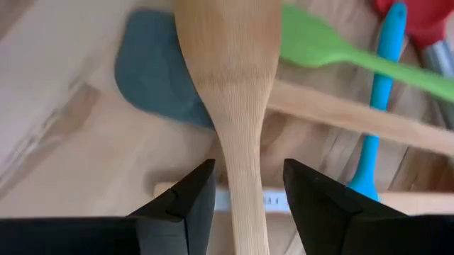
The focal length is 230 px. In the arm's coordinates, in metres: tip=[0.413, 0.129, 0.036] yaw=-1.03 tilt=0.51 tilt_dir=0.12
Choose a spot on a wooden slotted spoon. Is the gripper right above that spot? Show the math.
Wooden slotted spoon: at (227, 64)
Going straight down, the gripper lands at: (241, 165)
Offset right in the picture ≈ -0.011 m
Offset up in the picture ≈ 0.054 m
Picture right, in the arm's axes = (cos(yaw), sin(yaw)) = (cos(-1.03), sin(-1.03)) = (0.515, -0.857)
Picture up, in the arm's axes = (-sin(yaw), cos(yaw)) = (0.857, 0.515)
Move = offset right × picture right + offset up × picture up = -0.011 × (0.515, -0.857) + 0.054 × (0.857, 0.515) = (0.041, 0.037) m
Target = tip + move = (0.413, 0.129) + (0.041, 0.037) = (0.454, 0.166) m
Distance to move = √(0.041² + 0.037²) = 0.055 m
Lined up (within 0.02 m)? 0.055 ≥ 0.02, so no
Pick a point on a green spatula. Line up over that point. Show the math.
Green spatula: at (319, 45)
Going straight down, the gripper lands at: (241, 165)
Offset right in the picture ≈ 0.056 m
Offset up in the picture ≈ 0.080 m
Picture right, in the arm's axes = (cos(yaw), sin(yaw)) = (cos(-1.03), sin(-1.03)) = (0.515, -0.857)
Picture up, in the arm's axes = (-sin(yaw), cos(yaw)) = (0.857, 0.515)
Move = offset right × picture right + offset up × picture up = 0.056 × (0.515, -0.857) + 0.080 × (0.857, 0.515) = (0.097, -0.007) m
Target = tip + move = (0.413, 0.129) + (0.097, -0.007) = (0.510, 0.122) m
Distance to move = √(0.097² + (-0.007)²) = 0.097 m
Already lined up (within 0.02 m)? 0.097 ≥ 0.02, so no
